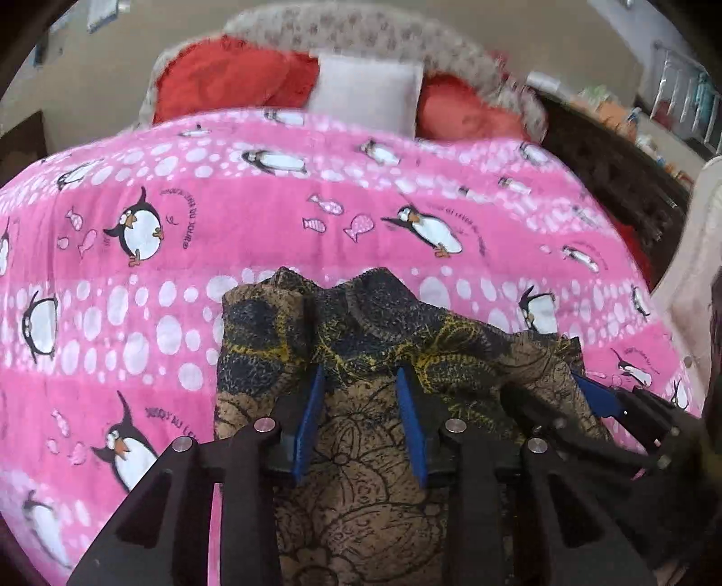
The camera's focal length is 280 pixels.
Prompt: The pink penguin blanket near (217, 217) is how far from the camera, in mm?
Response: The camera is 140mm from the pink penguin blanket near (217, 217).

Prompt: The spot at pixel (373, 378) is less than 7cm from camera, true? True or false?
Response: False

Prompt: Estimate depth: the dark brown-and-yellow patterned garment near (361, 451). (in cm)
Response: 10.2cm or so.

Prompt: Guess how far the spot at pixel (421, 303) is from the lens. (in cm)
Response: Depth: 13.1cm.

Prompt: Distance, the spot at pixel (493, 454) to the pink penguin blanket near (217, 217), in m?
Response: It's about 0.170m.

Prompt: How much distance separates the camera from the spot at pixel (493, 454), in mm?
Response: Depth: 64mm.

